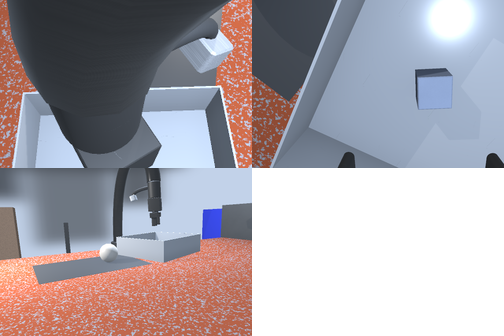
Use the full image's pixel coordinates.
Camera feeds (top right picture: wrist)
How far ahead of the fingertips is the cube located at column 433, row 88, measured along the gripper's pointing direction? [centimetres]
9.3 cm

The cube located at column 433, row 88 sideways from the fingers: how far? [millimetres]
Right: 22 mm

